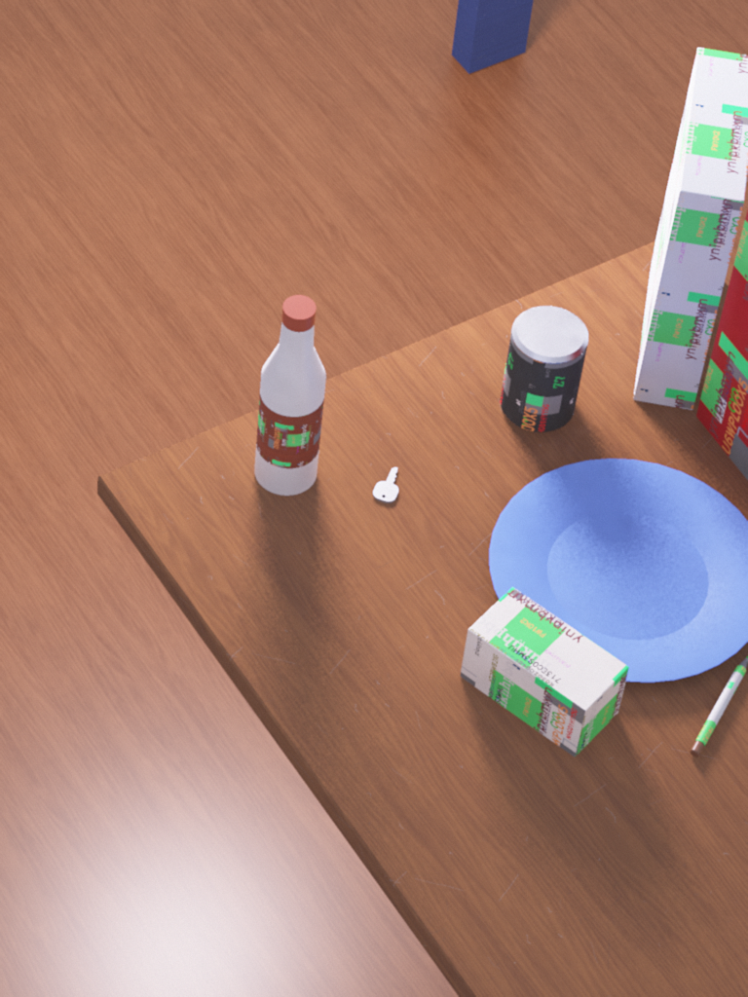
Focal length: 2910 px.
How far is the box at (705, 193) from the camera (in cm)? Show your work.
Real span ~ 35.0 cm
Edge pixels: (660, 403), (736, 54)
Span in pixels = sqrt((736 - 660)**2 + (403 - 54)**2) = 357 px
Depth = focal length * real span / span in pixels = 2910 * 35.0 / 357 = 285.3 cm
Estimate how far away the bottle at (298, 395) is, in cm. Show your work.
Real span ~ 5.8 cm
Edge pixels: (260, 392), (323, 397)
Span in pixels = sqrt((323 - 260)**2 + (397 - 392)**2) = 63 px
Depth = focal length * real span / span in pixels = 2910 * 5.8 / 63 = 267.9 cm
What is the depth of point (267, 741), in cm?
370.2
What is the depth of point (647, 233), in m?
4.334
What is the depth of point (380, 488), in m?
2.781
